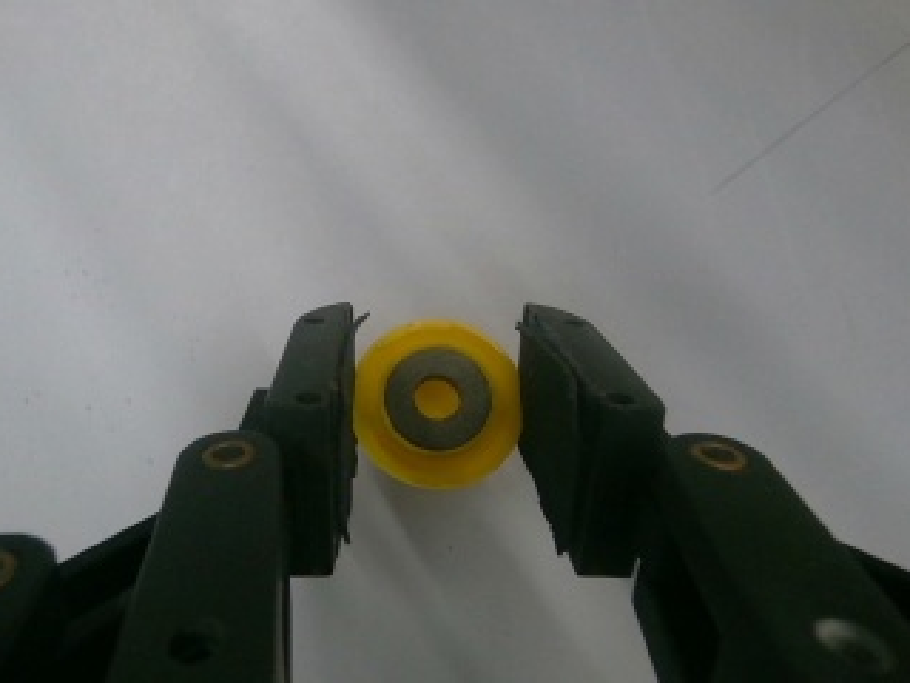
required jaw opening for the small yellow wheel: 2.3 centimeters
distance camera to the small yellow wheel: 8.8 centimeters
